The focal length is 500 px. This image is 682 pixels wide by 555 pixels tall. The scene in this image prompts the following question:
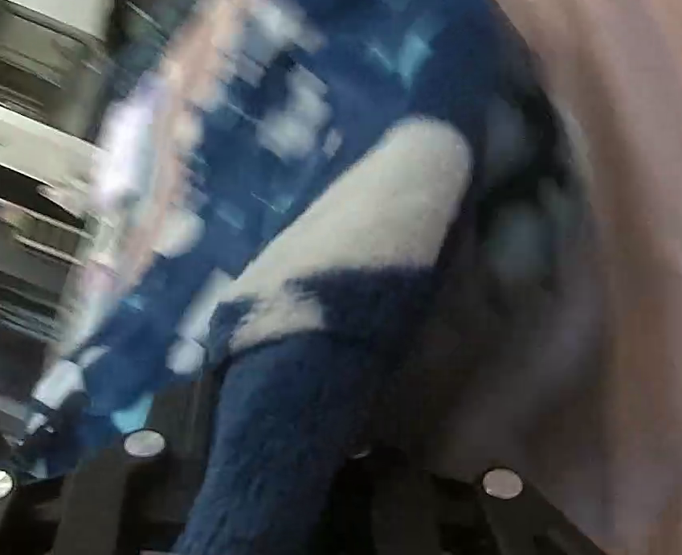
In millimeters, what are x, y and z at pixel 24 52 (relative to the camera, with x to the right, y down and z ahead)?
(-2588, -1857, 3186)

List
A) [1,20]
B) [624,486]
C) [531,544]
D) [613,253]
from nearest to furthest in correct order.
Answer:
[531,544] < [624,486] < [613,253] < [1,20]

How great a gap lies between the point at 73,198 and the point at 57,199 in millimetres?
148

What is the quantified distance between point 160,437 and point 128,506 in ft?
0.058

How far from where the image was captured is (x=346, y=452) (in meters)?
0.084

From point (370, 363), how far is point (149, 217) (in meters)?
0.825

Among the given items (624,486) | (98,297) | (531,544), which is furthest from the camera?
(98,297)

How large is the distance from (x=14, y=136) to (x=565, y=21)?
355.5cm

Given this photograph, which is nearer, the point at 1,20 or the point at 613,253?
the point at 613,253

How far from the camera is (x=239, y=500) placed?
0.072 meters

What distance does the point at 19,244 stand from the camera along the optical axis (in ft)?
12.400

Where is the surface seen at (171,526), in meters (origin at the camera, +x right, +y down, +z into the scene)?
(-0.026, 0.043, 0.072)

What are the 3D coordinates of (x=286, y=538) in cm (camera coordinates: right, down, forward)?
(-0.7, 4.2, 7.1)

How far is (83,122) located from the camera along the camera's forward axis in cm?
306.1

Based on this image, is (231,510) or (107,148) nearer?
(231,510)

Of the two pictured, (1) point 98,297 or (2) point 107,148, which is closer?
(1) point 98,297

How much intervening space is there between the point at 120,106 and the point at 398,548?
1421mm

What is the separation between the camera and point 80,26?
1.719 m

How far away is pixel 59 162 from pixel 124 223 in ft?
8.655

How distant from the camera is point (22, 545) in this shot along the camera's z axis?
0.061 metres

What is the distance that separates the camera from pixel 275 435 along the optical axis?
7.8 centimetres

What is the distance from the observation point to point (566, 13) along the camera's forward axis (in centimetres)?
16.4

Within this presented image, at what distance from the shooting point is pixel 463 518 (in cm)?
7.8
